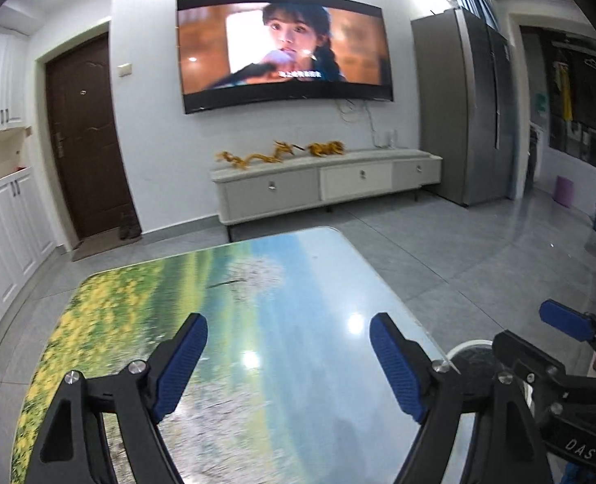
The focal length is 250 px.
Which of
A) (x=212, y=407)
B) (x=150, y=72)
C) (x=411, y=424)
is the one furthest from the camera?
(x=150, y=72)

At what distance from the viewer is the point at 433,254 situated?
3.996 feet

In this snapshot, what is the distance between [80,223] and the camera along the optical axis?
180.2cm

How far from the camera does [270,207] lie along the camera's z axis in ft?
4.963

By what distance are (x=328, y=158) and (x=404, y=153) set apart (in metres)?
0.669

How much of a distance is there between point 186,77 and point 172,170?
622 mm

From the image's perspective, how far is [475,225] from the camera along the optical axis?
4.903 feet

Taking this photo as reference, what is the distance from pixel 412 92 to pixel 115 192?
2847 millimetres

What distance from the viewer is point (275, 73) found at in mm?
1341

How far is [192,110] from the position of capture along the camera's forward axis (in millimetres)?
1272

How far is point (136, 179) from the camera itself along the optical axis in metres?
1.400

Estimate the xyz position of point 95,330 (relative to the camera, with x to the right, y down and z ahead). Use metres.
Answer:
(-0.319, 0.139, 0.282)

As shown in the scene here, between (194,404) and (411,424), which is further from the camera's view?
(194,404)

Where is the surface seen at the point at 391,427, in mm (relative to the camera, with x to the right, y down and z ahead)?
(86, 166, 169)

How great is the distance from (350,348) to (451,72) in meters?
2.193

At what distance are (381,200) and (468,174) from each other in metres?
0.793

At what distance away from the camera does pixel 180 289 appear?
375 mm

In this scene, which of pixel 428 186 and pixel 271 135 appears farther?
pixel 428 186

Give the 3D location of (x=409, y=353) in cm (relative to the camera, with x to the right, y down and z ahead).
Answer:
(4.1, 4.0, 7.9)

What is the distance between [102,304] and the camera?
33.9 cm

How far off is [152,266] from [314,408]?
1.330 feet

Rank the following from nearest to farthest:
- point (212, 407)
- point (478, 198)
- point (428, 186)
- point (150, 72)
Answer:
1. point (212, 407)
2. point (150, 72)
3. point (478, 198)
4. point (428, 186)

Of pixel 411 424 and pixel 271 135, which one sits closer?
pixel 411 424
